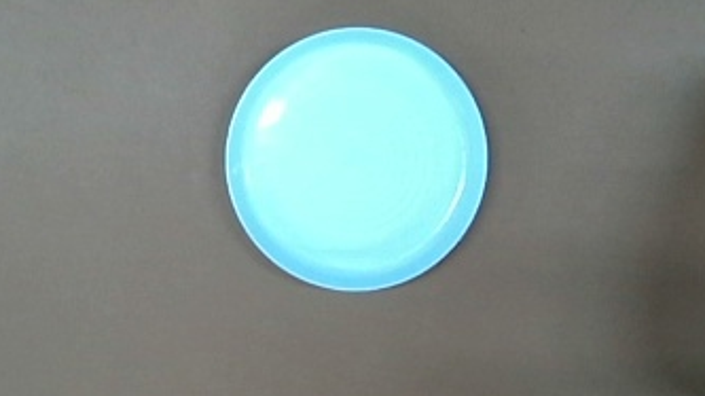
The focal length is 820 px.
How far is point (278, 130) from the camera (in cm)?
59.1
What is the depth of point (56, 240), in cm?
61.9
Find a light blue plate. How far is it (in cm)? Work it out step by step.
Pixel: (358, 140)
Opposite edges: (356, 28), (356, 291)
Size in pixels = 291 − 28 = 263 px
Actual size ≈ 18.7 cm
Depth = focal length × actual size ÷ size in pixels = 820 × 18.7 ÷ 263 = 58.3 cm
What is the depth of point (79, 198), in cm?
61.4
